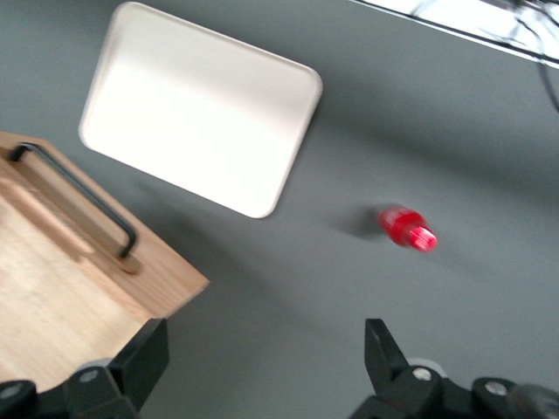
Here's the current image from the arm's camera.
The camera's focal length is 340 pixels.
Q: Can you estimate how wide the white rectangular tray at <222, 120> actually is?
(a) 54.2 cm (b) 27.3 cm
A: (b)
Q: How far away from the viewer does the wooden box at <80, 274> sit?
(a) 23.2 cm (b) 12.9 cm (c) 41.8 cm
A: (c)
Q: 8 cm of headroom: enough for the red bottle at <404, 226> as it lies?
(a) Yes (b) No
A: (b)
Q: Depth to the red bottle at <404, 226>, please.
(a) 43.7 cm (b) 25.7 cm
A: (a)
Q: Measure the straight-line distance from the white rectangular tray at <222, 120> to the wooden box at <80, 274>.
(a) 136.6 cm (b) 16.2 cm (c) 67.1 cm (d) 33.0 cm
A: (d)
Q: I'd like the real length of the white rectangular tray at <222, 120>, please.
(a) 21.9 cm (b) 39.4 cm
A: (b)
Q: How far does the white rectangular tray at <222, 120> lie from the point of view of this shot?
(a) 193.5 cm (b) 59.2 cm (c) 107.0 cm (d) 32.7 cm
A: (b)
